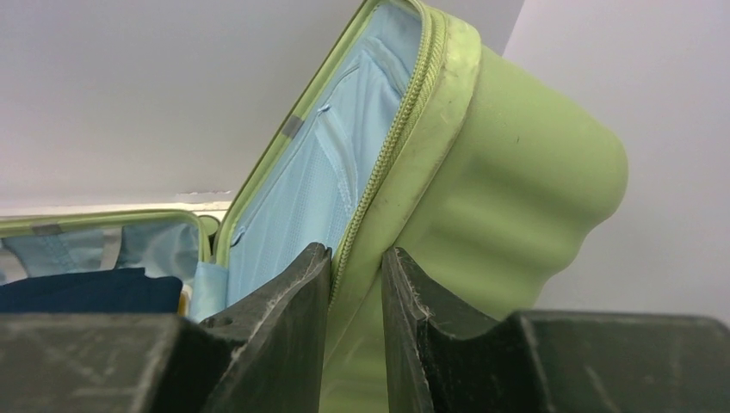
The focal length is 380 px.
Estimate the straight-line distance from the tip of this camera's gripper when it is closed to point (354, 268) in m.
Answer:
0.018

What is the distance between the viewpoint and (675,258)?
363mm

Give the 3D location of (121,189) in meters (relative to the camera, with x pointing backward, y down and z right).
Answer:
(-0.688, -0.030, -0.447)

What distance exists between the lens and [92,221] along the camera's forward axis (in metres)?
0.534

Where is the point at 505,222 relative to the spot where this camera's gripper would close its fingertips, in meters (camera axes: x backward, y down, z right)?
(-0.025, -0.011, 0.070)

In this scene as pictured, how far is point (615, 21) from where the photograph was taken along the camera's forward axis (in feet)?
1.359

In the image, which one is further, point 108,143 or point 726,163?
point 108,143

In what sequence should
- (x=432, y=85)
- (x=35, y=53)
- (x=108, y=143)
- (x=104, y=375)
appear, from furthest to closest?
1. (x=108, y=143)
2. (x=35, y=53)
3. (x=432, y=85)
4. (x=104, y=375)

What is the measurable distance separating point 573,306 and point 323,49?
50.5 centimetres

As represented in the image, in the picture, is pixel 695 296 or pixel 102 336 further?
pixel 695 296

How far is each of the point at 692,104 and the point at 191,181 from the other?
2.385ft

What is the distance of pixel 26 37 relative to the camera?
485 mm

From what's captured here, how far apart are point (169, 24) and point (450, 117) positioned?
518mm

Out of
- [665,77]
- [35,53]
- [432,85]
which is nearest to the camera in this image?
[432,85]

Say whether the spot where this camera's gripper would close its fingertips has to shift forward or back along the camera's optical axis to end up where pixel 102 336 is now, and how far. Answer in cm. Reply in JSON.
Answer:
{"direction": "back", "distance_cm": 11.7}

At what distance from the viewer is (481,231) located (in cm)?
17.2

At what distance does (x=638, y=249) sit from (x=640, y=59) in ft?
0.658

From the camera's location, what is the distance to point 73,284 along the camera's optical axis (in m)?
0.456

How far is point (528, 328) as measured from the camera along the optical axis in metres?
0.033

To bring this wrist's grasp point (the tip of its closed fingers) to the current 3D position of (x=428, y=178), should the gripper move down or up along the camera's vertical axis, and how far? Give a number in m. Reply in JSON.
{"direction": "up", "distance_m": 0.028}

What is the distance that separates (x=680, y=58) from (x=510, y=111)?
0.326 metres

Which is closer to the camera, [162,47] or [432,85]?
[432,85]

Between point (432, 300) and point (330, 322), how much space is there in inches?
2.32

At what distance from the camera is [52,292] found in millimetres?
443

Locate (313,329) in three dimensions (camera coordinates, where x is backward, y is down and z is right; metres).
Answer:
(-0.099, 0.033, -0.013)

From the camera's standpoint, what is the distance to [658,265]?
37.8 centimetres

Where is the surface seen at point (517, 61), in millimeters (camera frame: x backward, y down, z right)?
(-578, -225, 242)
